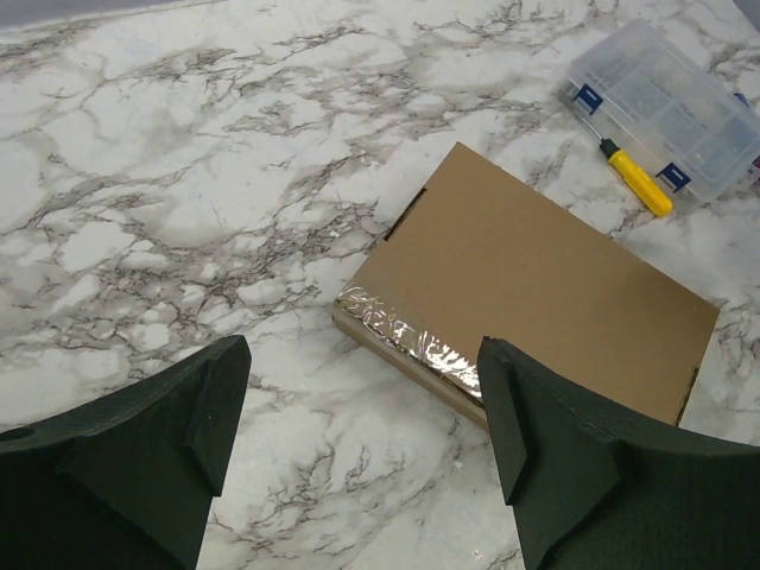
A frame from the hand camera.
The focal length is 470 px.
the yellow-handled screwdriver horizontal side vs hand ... Right
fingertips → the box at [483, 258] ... 23.5 centimeters
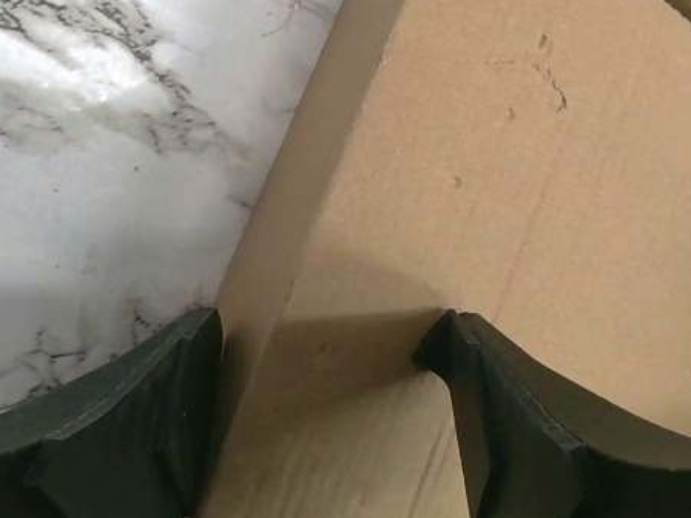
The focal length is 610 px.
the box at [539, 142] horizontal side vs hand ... Right
